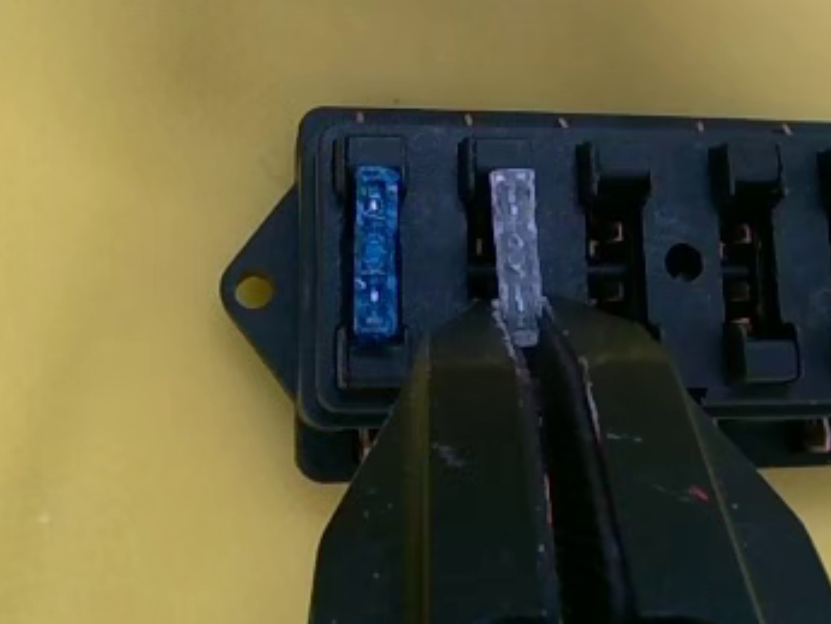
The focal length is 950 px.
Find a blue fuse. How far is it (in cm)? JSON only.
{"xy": [372, 256], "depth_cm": 11.0}
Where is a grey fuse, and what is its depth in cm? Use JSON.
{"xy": [514, 234], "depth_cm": 11.2}
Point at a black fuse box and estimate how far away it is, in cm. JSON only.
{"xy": [644, 290], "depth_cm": 11.6}
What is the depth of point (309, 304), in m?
0.117
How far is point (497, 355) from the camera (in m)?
0.082
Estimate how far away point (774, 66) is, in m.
0.156
